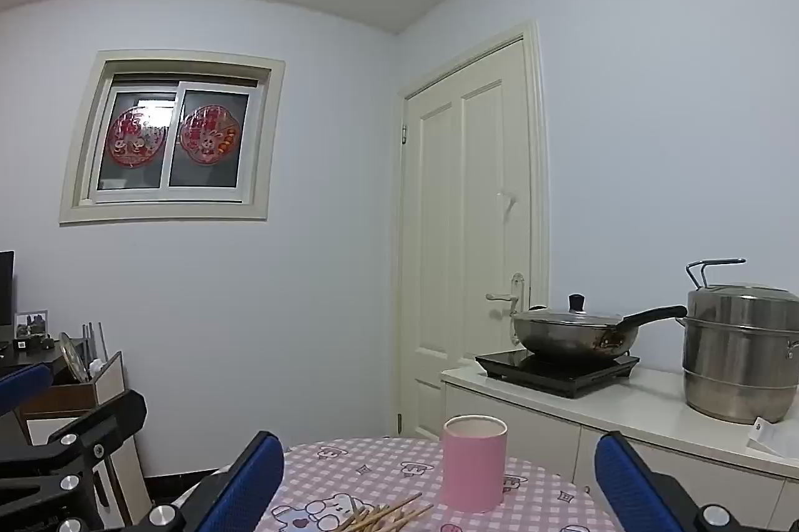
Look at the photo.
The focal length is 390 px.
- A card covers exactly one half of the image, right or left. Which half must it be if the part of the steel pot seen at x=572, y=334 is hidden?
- right
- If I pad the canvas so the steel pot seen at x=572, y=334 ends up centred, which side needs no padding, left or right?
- left
